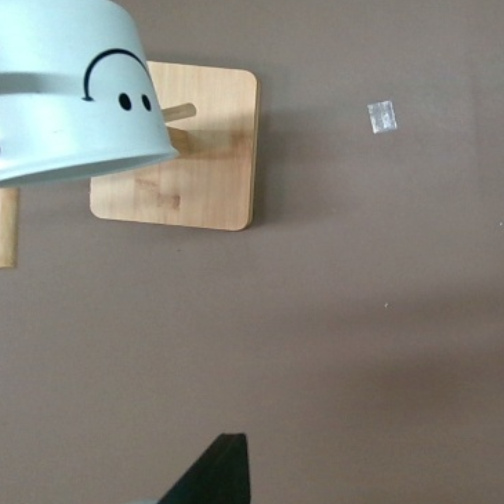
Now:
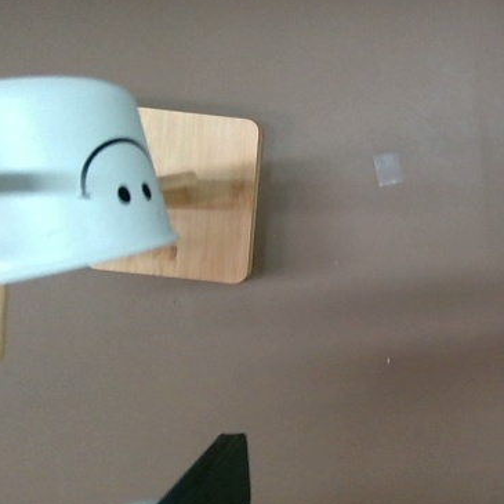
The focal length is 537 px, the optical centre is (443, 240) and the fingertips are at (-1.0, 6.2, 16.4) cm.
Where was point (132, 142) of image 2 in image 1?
[132, 55]
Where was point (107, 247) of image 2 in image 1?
[110, 148]
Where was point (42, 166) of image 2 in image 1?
[45, 68]
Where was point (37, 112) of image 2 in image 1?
[40, 17]
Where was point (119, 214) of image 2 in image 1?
[121, 118]
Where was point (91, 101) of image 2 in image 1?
[92, 11]
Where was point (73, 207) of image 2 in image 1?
[77, 107]
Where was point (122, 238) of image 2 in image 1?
[124, 141]
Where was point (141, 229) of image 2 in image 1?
[142, 136]
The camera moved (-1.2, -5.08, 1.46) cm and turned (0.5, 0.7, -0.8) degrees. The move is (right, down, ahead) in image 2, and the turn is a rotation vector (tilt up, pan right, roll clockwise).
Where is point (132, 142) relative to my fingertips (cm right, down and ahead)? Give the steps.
Same point in image 1: (132, 55)
Lens distortion: small
With the camera's turn undone = (132, 55) rotated by (-0.5, -0.7, 0.8) degrees = (127, 55)
Disparity in y = 55 - 142 = -87 px
Pixels from centre = 55 - 240 = -185 px
Depth = (focal length * move down - pixels from centre * move ahead) / disparity = (537 * (-5.08) - (-185) * 1.46) / (-87) = (-2727.96 - (-270.1)) / (-87) = -2457.86 / (-87) = 28.3 cm
Right of the camera: about -16.6 cm
Down from the camera: about -5.3 cm
Offset = (right, down, depth) - fingertips = (-16.6, -5.3, 28.3) - (-1.0, 6.2, 16.4) = (-15.6, -11.5, 11.9) cm
Is that point where the fingertips would close? no
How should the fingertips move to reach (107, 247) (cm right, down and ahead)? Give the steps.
Same point in image 1: (110, 148)
Lens distortion: small
With the camera's turn undone = (110, 148) rotated by (-0.5, -0.7, 0.8) degrees = (103, 147)
Disparity in y = 147 - 247 = -100 px
Pixels from centre = 147 - 240 = -93 px
Depth = (focal length * move down - pixels from centre * move ahead) / disparity = (537 * (-5.08) - (-93) * 1.46) / (-100) = (-2727.96 - (-135.78)) / (-100) = -2592.18 / (-100) = 25.9 cm
Right of the camera: about -16.4 cm
Down from the camera: about 0.3 cm
Offset = (right, down, depth) - fingertips = (-16.4, 0.3, 25.9) - (-1.0, 6.2, 16.4) = (-15.4, -5.9, 9.5) cm
Is that point where the fingertips would close? no
